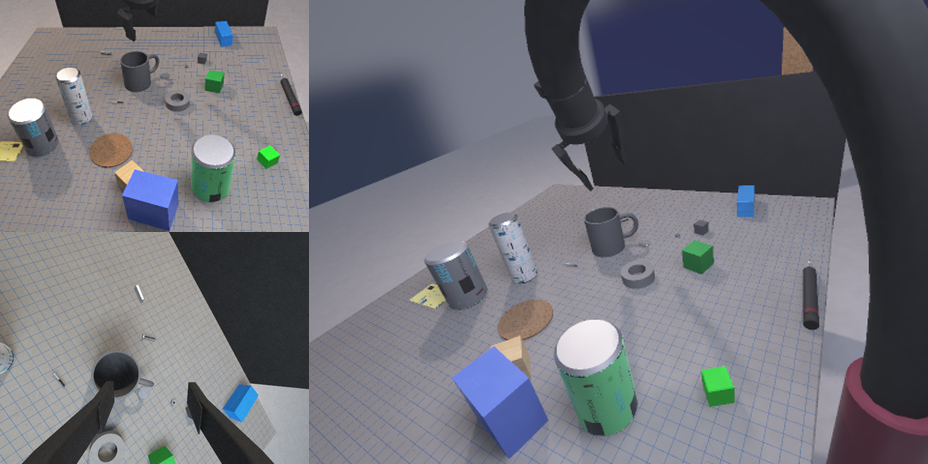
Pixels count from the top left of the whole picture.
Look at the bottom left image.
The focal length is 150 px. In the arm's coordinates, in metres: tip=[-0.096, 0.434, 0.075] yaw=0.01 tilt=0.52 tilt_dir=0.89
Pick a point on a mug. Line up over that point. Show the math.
Mug: at (118, 373)
Where the gripper would land: (123, 380)
Error right in the picture ~ -0.011 m
Error up in the picture ~ 0.014 m
Picture right, in the arm's axes = (cos(yaw), sin(yaw)) = (cos(0.01), sin(0.01)) = (1.000, 0.010)
Picture up, in the arm's axes = (-sin(yaw), cos(yaw)) = (-0.010, 1.000)
Move = error right * picture right + error up * picture up = -0.011 * (1.000, 0.010) + 0.014 * (-0.010, 1.000) = (-0.011, 0.014) m
New position = tip + move = (-0.096, 0.434) + (-0.011, 0.014) = (-0.107, 0.448) m
Distance to move = sqrt((-0.011)**2 + 0.014**2) = 0.018 m
Lined up before the move (within 0.02 m)? 0.018 < 0.02, so yes
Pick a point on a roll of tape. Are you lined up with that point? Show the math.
Roll of tape: at (103, 439)
Where the gripper would land: (123, 380)
Error right in the picture ~ -0.034 m
Error up in the picture ~ -0.098 m
Picture right, in the arm's axes = (cos(yaw), sin(yaw)) = (cos(0.01), sin(0.01)) = (1.000, 0.010)
Picture up, in the arm's axes = (-sin(yaw), cos(yaw)) = (-0.010, 1.000)
Move = error right * picture right + error up * picture up = -0.034 * (1.000, 0.010) + (-0.098) * (-0.010, 1.000) = (-0.033, -0.098) m
New position = tip + move = (-0.096, 0.434) + (-0.033, -0.098) = (-0.129, 0.336) m
Distance to move = sqrt((-0.033)**2 + (-0.098)**2) = 0.103 m
Lined up (within 0.02 m)? 0.103 >= 0.02, so no
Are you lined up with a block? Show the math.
Block: at (240, 402)
Where the gripper would land: (123, 380)
Error right in the picture ~ 0.270 m
Error up in the picture ~ -0.054 m
Picture right, in the arm's axes = (cos(yaw), sin(yaw)) = (cos(0.01), sin(0.01)) = (1.000, 0.010)
Picture up, in the arm's axes = (-sin(yaw), cos(yaw)) = (-0.010, 1.000)
Move = error right * picture right + error up * picture up = 0.270 * (1.000, 0.010) + (-0.054) * (-0.010, 1.000) = (0.271, -0.051) m
New position = tip + move = (-0.096, 0.434) + (0.271, -0.051) = (0.175, 0.383) m
Distance to move = sqrt(0.271**2 + (-0.051)**2) = 0.276 m
Lined up (within 0.02 m)? 0.276 >= 0.02, so no
